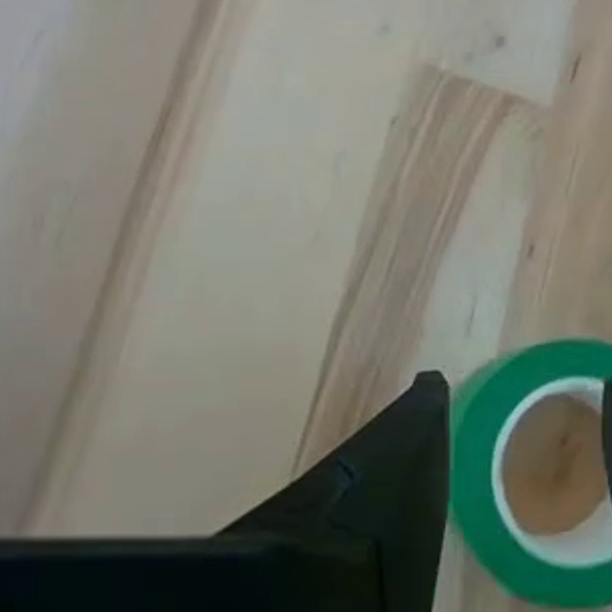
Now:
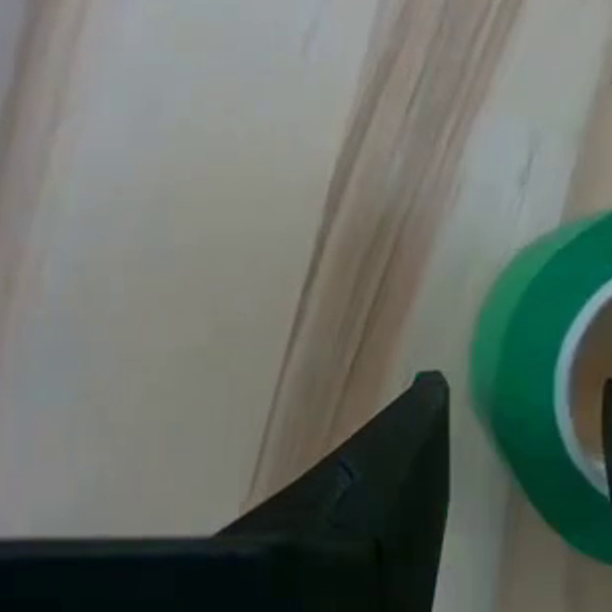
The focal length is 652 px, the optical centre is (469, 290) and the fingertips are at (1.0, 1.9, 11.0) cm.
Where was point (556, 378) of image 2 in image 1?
[493, 468]
